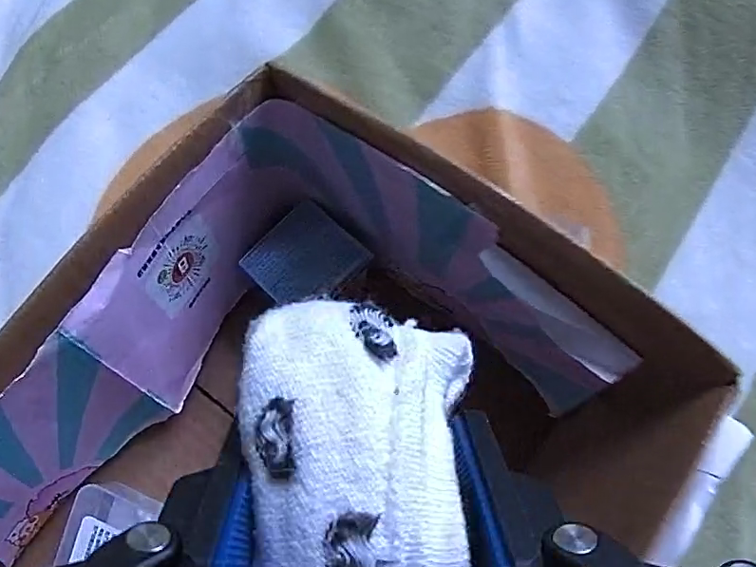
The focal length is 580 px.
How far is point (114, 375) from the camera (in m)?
0.17
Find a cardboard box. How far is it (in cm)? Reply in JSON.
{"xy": [621, 456], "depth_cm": 15.6}
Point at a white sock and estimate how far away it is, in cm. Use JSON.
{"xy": [347, 396], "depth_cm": 9.6}
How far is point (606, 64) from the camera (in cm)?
25.9
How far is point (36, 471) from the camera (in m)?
0.18
